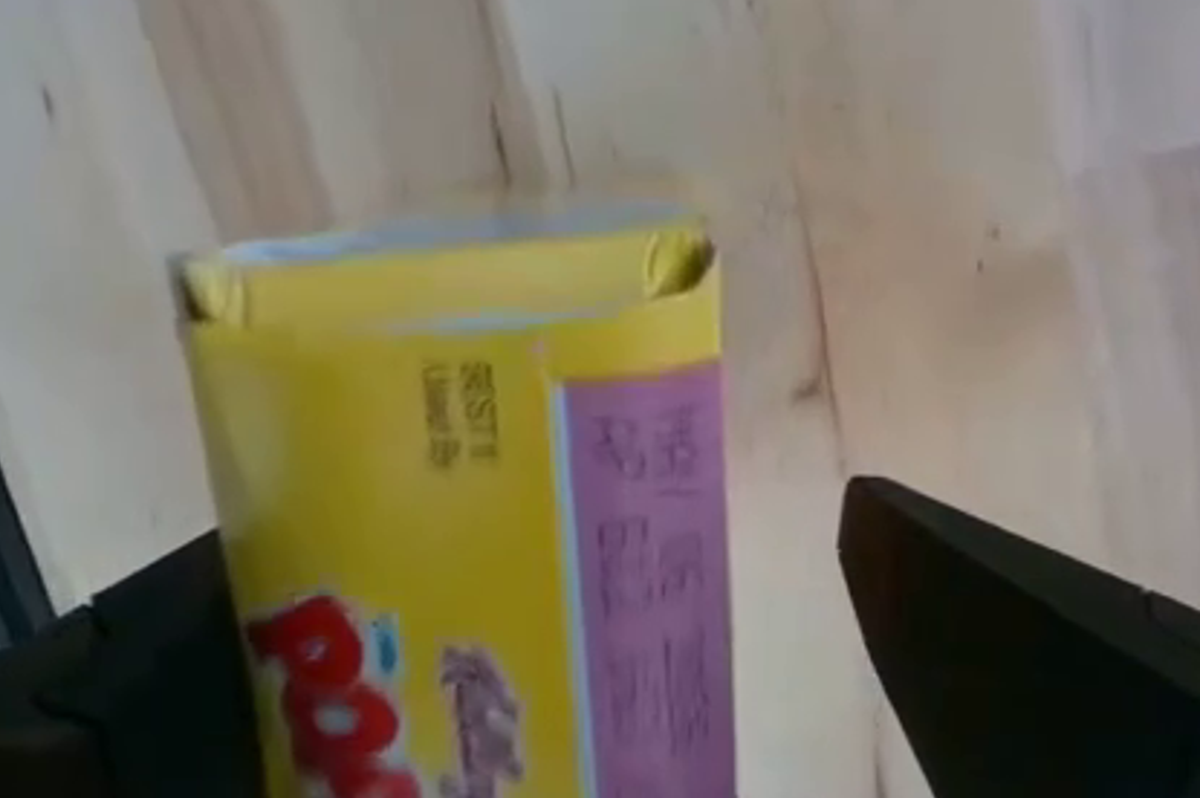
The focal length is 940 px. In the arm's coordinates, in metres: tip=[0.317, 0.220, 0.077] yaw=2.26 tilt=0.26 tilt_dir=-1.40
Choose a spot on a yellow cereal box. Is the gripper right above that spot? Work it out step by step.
Yellow cereal box: at (466, 576)
Spot straight below the gripper: (613, 535)
Offset right in the picture ≈ -0.004 m
Offset up in the picture ≈ 0.016 m (as if seen from straight overhead; perspective puts the point's pixel below the landing spot)
Picture right, in the arm's axes = (cos(yaw), sin(yaw)) = (cos(2.26), sin(2.26)) = (-0.636, 0.772)
Picture up, in the arm's axes = (-sin(yaw), cos(yaw)) = (-0.772, -0.636)
Move = offset right × picture right + offset up × picture up = -0.004 × (-0.636, 0.772) + 0.016 × (-0.772, -0.636) = (-0.010, -0.013) m
Goal = tip + move = (0.317, 0.220) + (-0.010, -0.013) = (0.307, 0.207) m
Length of the move = √((-0.010)² + (-0.013)²) = 0.016 m
Lined up (within 0.02 m)? 0.016 < 0.02, so yes
